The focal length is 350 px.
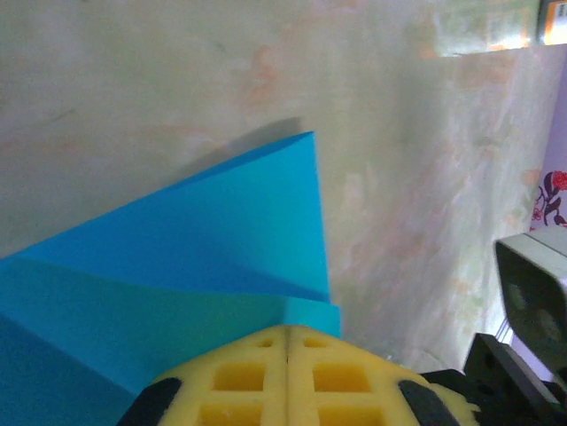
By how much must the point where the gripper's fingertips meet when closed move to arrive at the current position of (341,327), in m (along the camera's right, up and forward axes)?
(0.022, -0.016, 0.043)

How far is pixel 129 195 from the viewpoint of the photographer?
0.216 ft

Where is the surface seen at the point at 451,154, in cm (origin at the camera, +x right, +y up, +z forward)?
(9.5, 3.3, 19.7)

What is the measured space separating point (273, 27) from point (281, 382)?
0.078m

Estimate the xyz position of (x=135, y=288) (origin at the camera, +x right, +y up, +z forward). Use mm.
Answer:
(-27, -14, 63)

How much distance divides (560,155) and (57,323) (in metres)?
0.655

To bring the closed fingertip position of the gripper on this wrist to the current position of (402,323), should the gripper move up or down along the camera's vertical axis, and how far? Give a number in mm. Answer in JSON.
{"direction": "down", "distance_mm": 31}

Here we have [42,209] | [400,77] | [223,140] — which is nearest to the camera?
[42,209]

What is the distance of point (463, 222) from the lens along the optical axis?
0.244 m

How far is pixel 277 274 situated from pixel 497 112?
0.247 m

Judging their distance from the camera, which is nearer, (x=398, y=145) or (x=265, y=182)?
(x=265, y=182)

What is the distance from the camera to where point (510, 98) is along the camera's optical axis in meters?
0.277

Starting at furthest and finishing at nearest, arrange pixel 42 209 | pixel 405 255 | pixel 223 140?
1. pixel 405 255
2. pixel 223 140
3. pixel 42 209

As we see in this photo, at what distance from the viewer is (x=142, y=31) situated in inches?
2.43

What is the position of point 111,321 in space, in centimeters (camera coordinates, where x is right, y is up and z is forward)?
(-3.0, -1.9, 6.1)

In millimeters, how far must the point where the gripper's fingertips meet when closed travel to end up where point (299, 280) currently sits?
12

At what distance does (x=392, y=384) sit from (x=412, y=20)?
130 millimetres

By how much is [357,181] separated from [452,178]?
0.354 feet

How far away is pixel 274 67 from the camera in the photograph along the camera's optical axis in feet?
0.282

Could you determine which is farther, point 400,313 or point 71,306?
point 400,313

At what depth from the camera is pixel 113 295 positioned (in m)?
0.061

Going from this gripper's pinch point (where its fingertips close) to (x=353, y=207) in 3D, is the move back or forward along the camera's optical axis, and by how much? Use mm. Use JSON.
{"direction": "forward", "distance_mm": 32}

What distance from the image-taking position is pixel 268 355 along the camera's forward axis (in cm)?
7.3

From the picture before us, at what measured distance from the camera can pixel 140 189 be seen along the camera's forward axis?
0.067 meters

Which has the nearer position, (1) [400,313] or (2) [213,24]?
(2) [213,24]

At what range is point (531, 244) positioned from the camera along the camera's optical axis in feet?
0.395

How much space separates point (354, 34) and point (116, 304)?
3.94 inches
